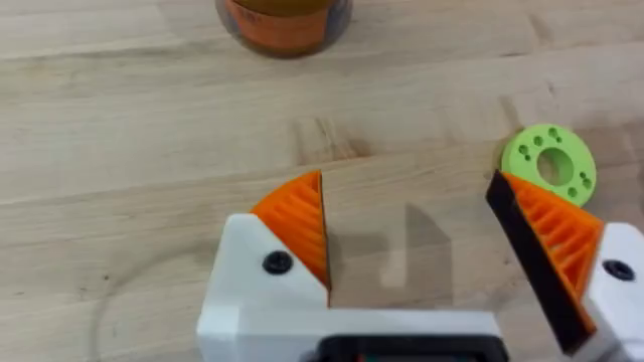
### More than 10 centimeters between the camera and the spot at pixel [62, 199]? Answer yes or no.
yes

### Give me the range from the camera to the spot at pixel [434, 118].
10.7 inches

